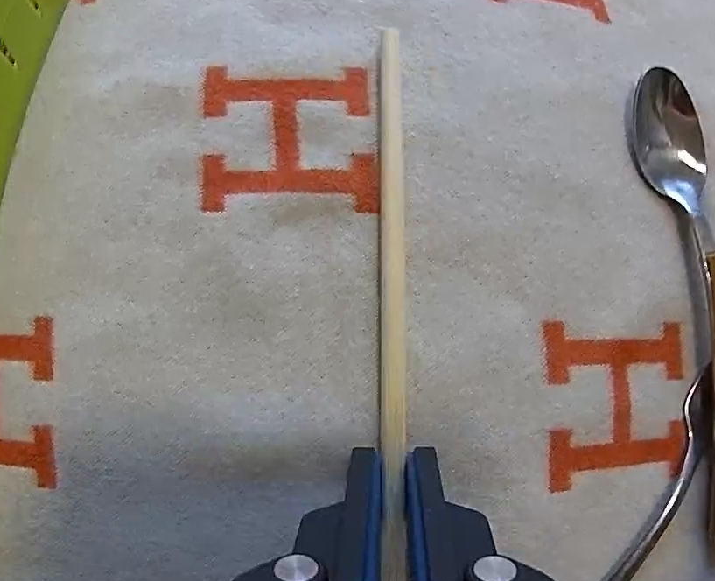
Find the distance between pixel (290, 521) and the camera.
4.8 in or so.
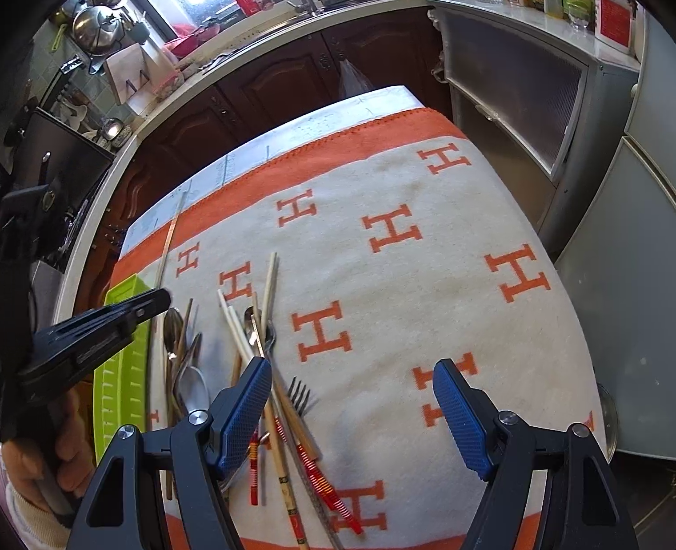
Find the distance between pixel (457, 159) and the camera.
10.1 in or so.
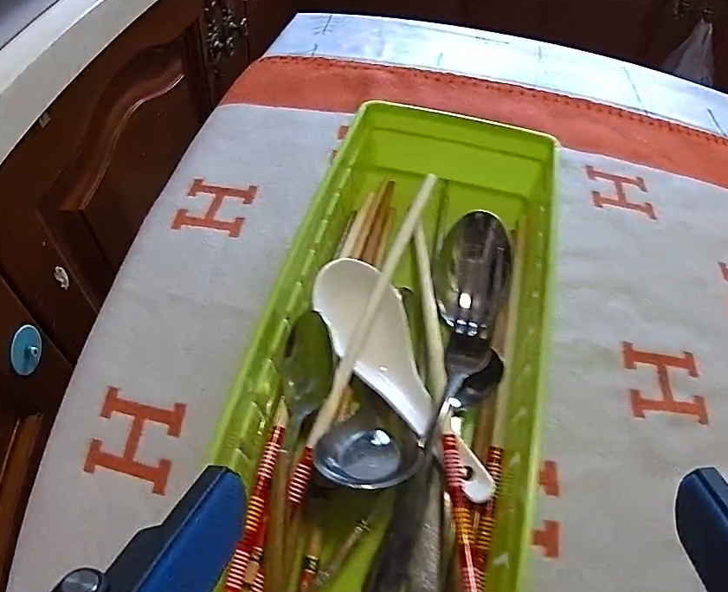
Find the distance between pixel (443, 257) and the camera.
10.4 in or so.
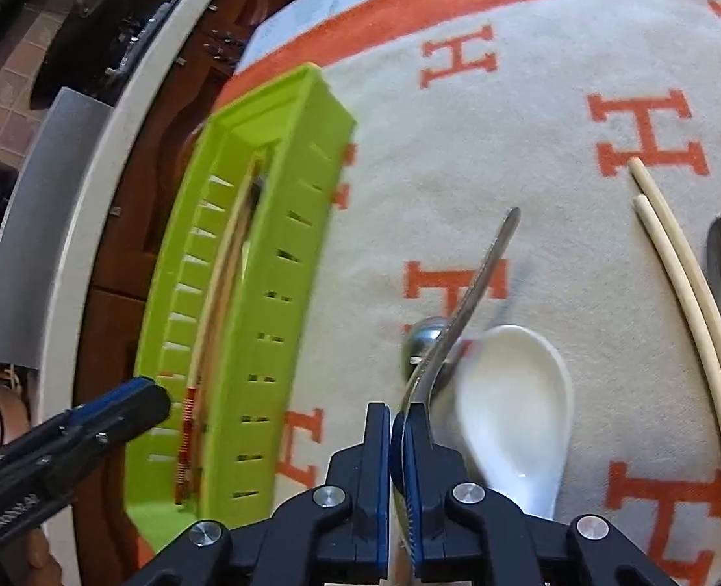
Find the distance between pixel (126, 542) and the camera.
14.8 in or so.
